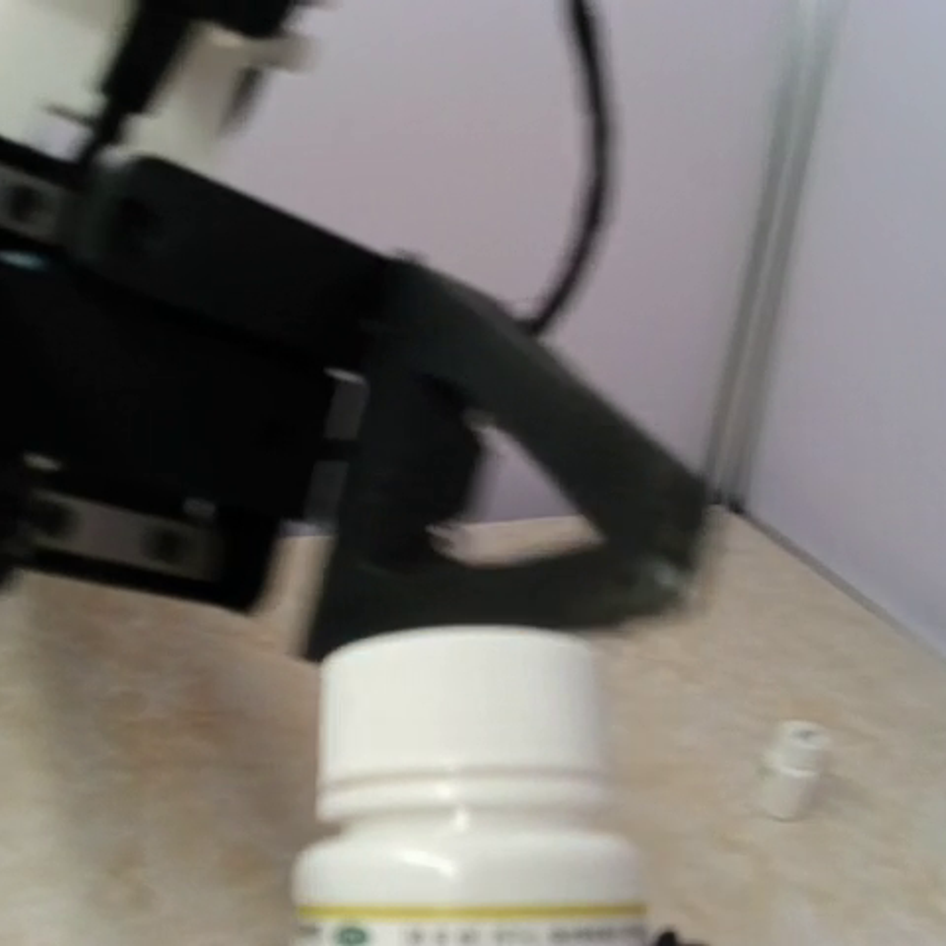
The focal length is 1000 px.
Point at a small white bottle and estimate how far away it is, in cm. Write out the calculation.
Pixel: (462, 734)
Edges: (320, 787), (608, 787)
Apparent size = 608 − 320 = 288 px
Actual size ≈ 2.6 cm
Distance from the camera = focal length × actual size ÷ apparent size = 1000 × 2.6 ÷ 288 = 9.0 cm
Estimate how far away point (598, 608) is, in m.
0.112
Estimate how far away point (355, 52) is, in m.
0.670
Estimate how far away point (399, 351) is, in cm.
15.5
